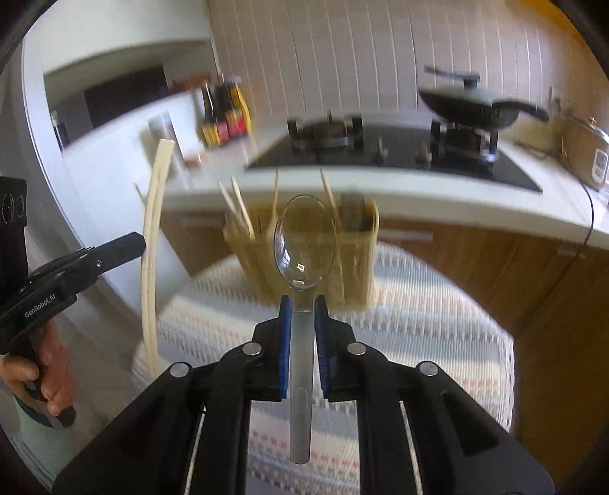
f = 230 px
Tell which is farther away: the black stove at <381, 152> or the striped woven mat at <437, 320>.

That would be the black stove.

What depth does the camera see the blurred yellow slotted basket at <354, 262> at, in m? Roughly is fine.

0.27 meters from the camera.

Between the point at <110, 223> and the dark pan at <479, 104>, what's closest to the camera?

The dark pan at <479, 104> is closer to the camera.

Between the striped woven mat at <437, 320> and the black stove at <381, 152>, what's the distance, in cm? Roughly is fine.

It's about 35 centimeters.

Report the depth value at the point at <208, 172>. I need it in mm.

Roughly 589 millimeters from the viewpoint.

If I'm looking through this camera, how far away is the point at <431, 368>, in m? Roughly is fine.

The camera is 0.07 meters from the point at <431, 368>.

